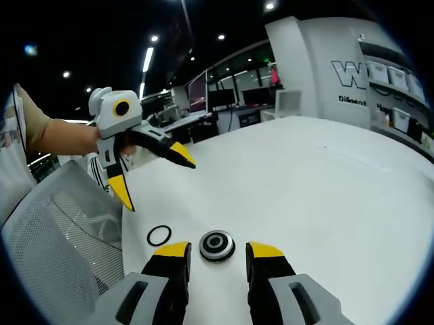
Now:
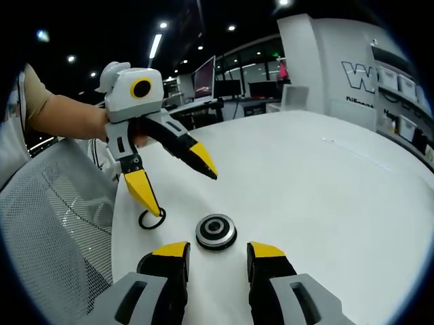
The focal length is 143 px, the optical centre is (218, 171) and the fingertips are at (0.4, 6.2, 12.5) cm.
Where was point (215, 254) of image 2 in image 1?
[216, 265]
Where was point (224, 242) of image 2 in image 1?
[224, 254]
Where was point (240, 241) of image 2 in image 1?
[238, 252]
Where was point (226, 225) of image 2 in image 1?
[225, 240]
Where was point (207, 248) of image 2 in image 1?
[209, 260]
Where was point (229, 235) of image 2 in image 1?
[228, 248]
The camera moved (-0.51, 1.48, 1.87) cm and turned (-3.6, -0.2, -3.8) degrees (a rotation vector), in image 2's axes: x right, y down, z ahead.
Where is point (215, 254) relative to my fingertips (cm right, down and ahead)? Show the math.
Same point in image 1: (216, 265)
Lens distortion: too large to triangulate
Depth by eye ≈ 13.3 cm
Right of the camera ≈ -0.4 cm
Down from the camera ≈ 8.7 cm
From the fingertips = (right, down, depth) - fingertips = (-0.4, 8.7, 13.3) - (0.4, 6.2, 12.5) = (-0.8, 2.5, 0.8) cm
Between the fingers? no
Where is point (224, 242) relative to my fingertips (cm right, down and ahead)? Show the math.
Same point in image 1: (224, 254)
Lens distortion: too large to triangulate
Depth by eye ≈ 12.9 cm
Right of the camera ≈ 0.5 cm
Down from the camera ≈ 7.0 cm
From the fingertips = (right, down, depth) - fingertips = (0.5, 7.0, 12.9) - (0.4, 6.2, 12.5) = (0.1, 0.8, 0.4) cm
Between the fingers? yes
